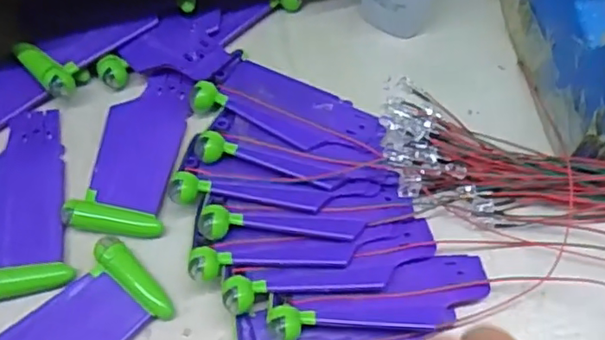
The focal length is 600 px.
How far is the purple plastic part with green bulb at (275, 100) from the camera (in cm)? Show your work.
Edge pixels: (197, 82), (378, 148)
True size ≈ 9.3 cm
Size in the image = √((378 − 197)² + (148 − 82)²) = 193 px
Depth = focal length × true size / size in the image = 600 × 9.3 / 193 = 28.9 cm
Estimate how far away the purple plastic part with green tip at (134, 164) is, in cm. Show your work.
Edge pixels: (157, 70), (121, 235)
True size ≈ 8.0 cm
Size in the image = √((157 − 121)² + (235 − 70)²) = 169 px
Depth = focal length × true size / size in the image = 600 × 8.0 / 169 = 28.4 cm
